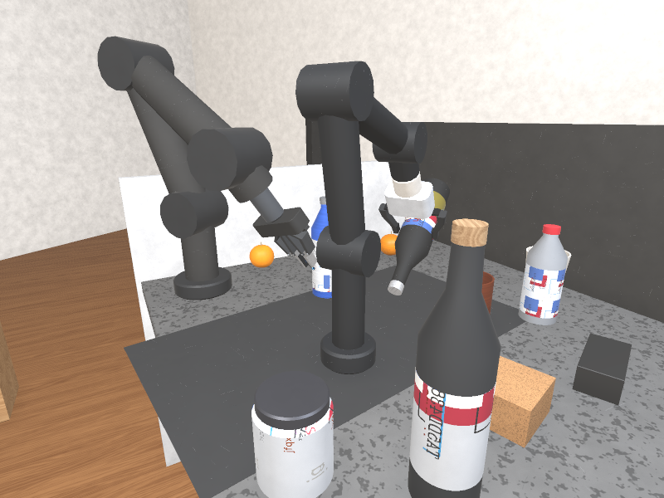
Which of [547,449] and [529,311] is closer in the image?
[547,449]

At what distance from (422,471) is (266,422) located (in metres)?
0.166

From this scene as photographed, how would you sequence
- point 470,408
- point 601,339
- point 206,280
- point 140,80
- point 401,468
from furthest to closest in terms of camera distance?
1. point 206,280
2. point 140,80
3. point 601,339
4. point 401,468
5. point 470,408

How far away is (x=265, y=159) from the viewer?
2.339ft

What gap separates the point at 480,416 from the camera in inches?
14.79

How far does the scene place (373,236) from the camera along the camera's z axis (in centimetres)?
60.3

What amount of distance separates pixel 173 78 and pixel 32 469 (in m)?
1.254

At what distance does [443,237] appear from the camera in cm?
130.3

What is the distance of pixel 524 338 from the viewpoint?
0.750 metres

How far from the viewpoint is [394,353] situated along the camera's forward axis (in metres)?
0.701

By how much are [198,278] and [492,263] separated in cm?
77.6

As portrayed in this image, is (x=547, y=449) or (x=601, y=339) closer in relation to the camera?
(x=547, y=449)

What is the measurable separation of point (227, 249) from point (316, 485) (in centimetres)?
81.7

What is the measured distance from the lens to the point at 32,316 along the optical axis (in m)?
2.191

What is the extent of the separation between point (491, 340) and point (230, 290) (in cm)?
71.3

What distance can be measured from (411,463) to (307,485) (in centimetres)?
11.1

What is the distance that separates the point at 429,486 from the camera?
409 millimetres

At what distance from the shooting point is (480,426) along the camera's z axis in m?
0.380

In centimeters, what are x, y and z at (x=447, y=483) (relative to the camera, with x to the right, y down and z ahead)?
(11.3, 22.9, 39.8)

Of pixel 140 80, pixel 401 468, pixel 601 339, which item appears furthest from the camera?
pixel 140 80

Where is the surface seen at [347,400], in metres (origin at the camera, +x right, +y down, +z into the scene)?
(0.022, 0.218, 0.587)

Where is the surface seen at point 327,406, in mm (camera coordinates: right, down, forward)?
(-5, 163, 421)
